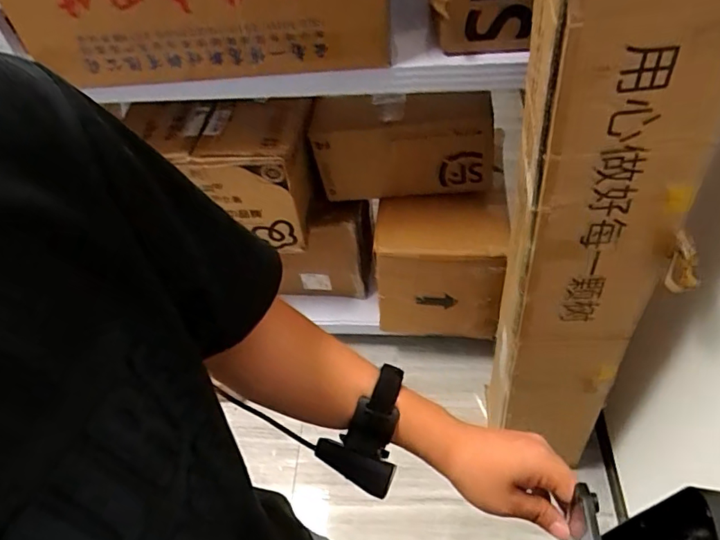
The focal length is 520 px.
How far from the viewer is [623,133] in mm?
588

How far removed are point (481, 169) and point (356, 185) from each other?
0.947 ft

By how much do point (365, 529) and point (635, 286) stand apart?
2.828ft

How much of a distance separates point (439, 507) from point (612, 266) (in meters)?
0.752

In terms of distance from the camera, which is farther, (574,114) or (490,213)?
(490,213)

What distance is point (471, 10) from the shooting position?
0.818 metres

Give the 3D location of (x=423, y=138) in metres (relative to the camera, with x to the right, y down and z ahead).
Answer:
(0.136, -0.283, 1.109)

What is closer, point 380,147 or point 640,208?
point 640,208

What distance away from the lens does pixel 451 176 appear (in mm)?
1180

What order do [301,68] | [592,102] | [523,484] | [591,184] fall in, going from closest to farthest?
[523,484]
[592,102]
[591,184]
[301,68]

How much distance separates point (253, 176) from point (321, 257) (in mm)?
369

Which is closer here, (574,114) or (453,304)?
(574,114)

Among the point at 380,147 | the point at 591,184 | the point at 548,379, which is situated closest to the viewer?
the point at 591,184

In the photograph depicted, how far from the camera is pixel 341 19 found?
0.866 m

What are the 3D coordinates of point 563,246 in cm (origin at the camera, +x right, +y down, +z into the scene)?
(29.0, -3.3, 73.6)

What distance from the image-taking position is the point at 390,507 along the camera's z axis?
125.1 centimetres

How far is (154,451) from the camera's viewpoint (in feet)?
0.775

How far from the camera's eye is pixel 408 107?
111.4cm

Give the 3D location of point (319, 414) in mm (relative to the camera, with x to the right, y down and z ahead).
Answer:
(-34, 121, 435)

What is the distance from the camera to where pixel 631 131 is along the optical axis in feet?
1.924

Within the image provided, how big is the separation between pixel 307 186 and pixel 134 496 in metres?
1.073

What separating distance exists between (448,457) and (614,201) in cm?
42.4

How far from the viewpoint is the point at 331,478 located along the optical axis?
1.272 m
